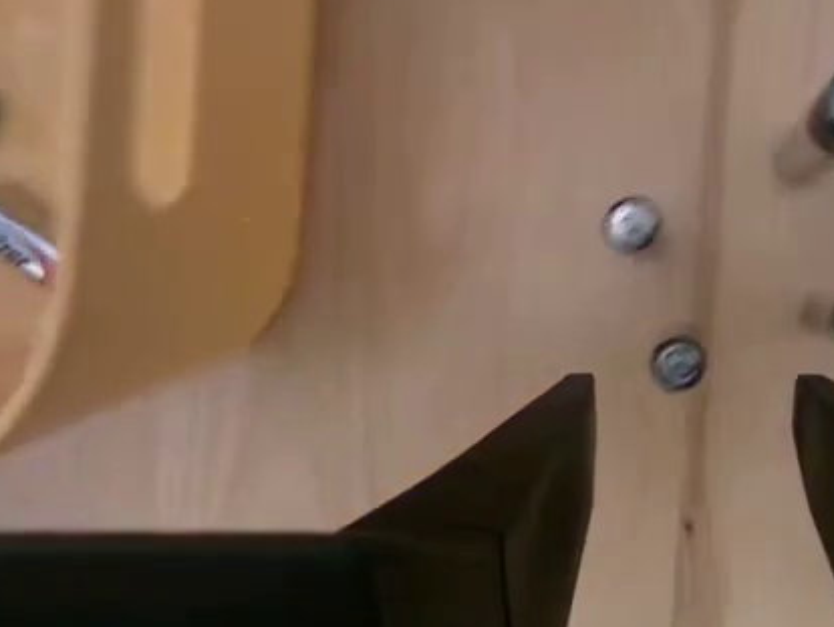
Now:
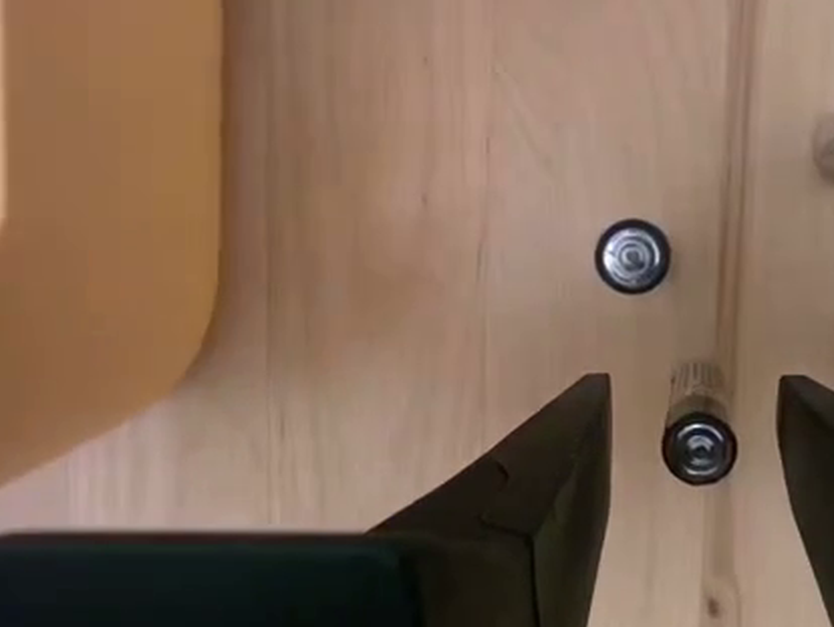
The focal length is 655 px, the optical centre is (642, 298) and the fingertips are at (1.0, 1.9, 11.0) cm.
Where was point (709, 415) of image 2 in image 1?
[688, 338]
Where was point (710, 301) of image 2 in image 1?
[691, 276]
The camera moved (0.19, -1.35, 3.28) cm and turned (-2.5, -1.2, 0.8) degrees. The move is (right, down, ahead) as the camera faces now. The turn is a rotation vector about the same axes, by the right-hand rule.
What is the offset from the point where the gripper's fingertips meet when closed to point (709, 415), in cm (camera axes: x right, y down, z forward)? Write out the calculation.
Same point in image 1: (688, 338)
Lens distortion: small
Corrected for the turn = (688, 338) rotated by (2.5, 1.2, -0.8) degrees = (702, 309)
Shift in y = 309 − 415 = -106 px
Pixels from centre = 309 − 298 = 11 px
Depth = (focal length × move down − pixels from centre × move ahead) / shift = (655 × (-1.35) − 11 × 3.28) / (-106) = (-884.25 − 36.08) / (-106) = -920.33 / (-106) = 8.7 cm
Right of the camera = (x − centre x) × depth / focal length = (709 − 642) × 8.7 / 655 = 0.9 cm
Down from the camera = (y − centre y) × depth / focal length = (415 − 298) × 8.7 / 655 = 1.6 cm
From the fingertips = (right, down, depth) − fingertips = (0.9, 1.6, 8.7) − (1.0, 1.9, 11.0) = (-0.1, -0.3, -2.3) cm
If I closed now, would that point be between the fingertips? maybe
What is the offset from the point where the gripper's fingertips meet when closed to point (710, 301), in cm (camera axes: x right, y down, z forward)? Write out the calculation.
Same point in image 1: (691, 276)
Lens distortion: small
Corrected for the turn = (691, 276) rotated by (2.5, 1.2, -0.8) degrees = (704, 246)
Shift in y = 246 − 301 = -55 px
Pixels from centre = 246 − 298 = -52 px
Depth = (focal length × move down − pixels from centre × move ahead) / shift = (655 × (-1.35) − (-52) × 3.28) / (-55) = (-884.25 − (-170.56)) / (-55) = -713.69 / (-55) = 13.0 cm
Right of the camera = (x − centre x) × depth / focal length = (710 − 642) × 13.0 / 655 = 1.3 cm
Down from the camera = (y − centre y) × depth / focal length = (301 − 298) × 13.0 / 655 = 0.1 cm
From the fingertips = (right, down, depth) − fingertips = (1.3, 0.1, 13.0) − (1.0, 1.9, 11.0) = (0.3, -1.8, 2.0) cm
If I closed now, would that point be between the fingertips? no
